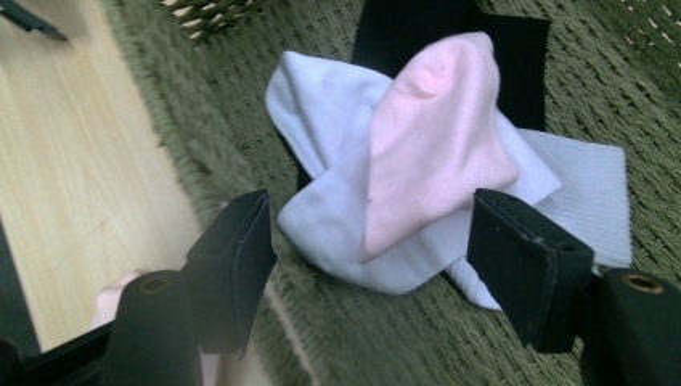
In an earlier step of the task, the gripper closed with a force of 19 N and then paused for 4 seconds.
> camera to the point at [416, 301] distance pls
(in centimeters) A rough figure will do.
20 centimetres
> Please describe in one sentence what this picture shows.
A dark gripper is positioned over a small pile of pink, pale and black fabric items resting on a green woven surface, with a light wooden surface visible to the left.
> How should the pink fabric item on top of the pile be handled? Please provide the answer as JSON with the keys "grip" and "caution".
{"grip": "Pinch a raised fold of the fabric gently between the jaws and lift it upward.", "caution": "Avoid catching the fabric items beneath it or the woven surface."}
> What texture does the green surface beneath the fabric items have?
It has a coarse, woven texture.
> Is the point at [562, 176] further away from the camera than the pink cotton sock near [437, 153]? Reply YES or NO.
YES
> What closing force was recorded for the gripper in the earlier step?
A force of 19 N.
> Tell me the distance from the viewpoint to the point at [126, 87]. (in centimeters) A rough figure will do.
26 centimetres
